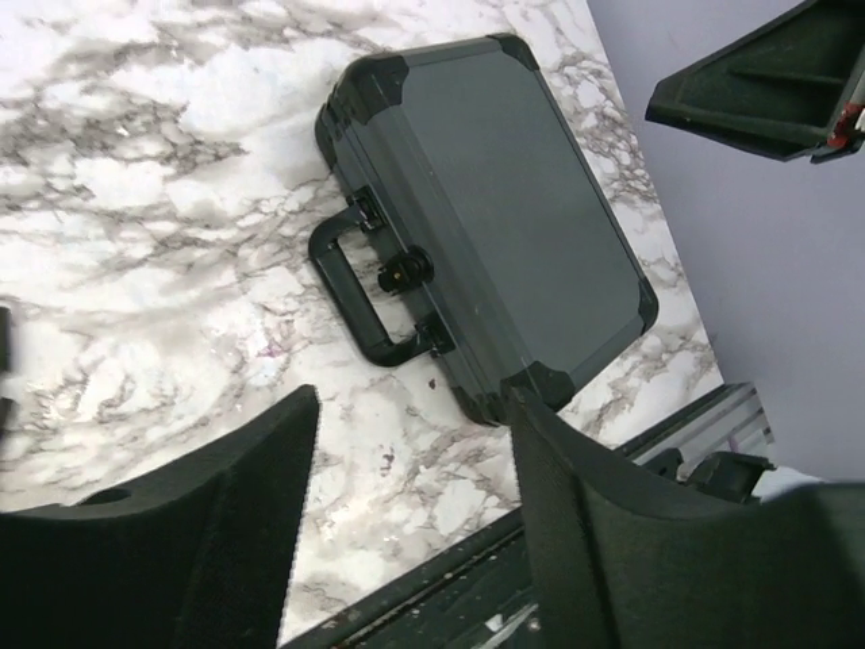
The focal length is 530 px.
camera range to the case near x=449, y=148 (mm) = 424
remaining gripper advance to the handle (mm) = 193
lateral correction for the case near x=449, y=148 = right
the handle left-right relation to gripper = left
